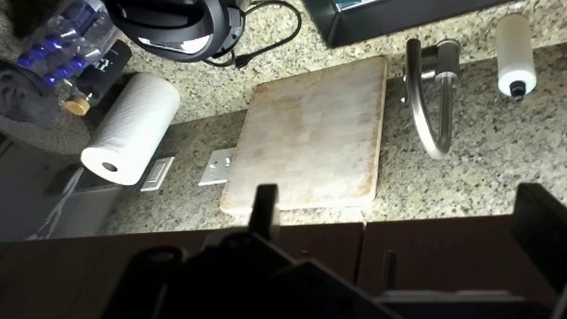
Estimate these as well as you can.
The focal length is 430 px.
(1) From this camera angle, which side of the faucet at (432,63) should you search to find the paper towel roll at (117,154): left or right?
Solution: left
(2) Looking from the camera, on which side of the faucet at (432,63) would you find the paper towel roll at (117,154), left or right?
Solution: left
(3) Ranking the objects by how close they appear to the image's bottom edge, closest first, does the paper towel roll at (117,154) rank above the faucet at (432,63)?
Solution: yes
